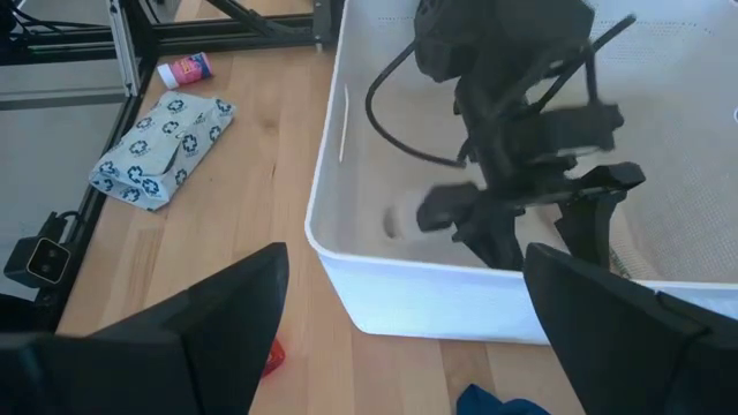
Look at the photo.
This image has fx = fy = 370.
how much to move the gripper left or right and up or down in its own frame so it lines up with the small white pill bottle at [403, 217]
Right by 3.3 cm / down by 12.5 cm

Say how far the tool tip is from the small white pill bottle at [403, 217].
About 35.9 cm

